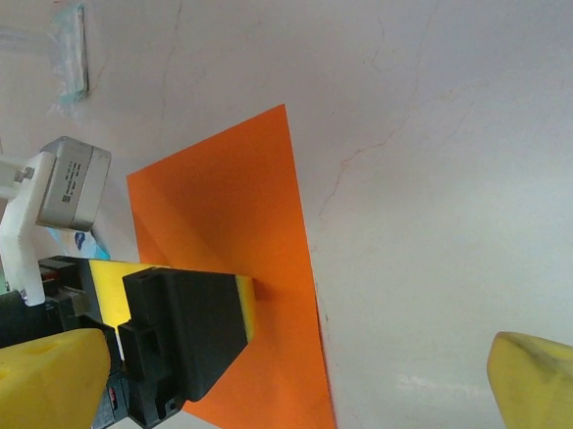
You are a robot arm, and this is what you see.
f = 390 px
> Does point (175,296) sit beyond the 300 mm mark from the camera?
No.
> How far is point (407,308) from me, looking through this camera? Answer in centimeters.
The depth is 15.7 cm.
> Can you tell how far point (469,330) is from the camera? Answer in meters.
Depth: 0.140 m.
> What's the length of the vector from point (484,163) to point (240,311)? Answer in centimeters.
Straight line: 12.7 cm.
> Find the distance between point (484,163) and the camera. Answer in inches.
5.1 in.
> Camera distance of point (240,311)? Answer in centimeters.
It's about 19.1 cm away.
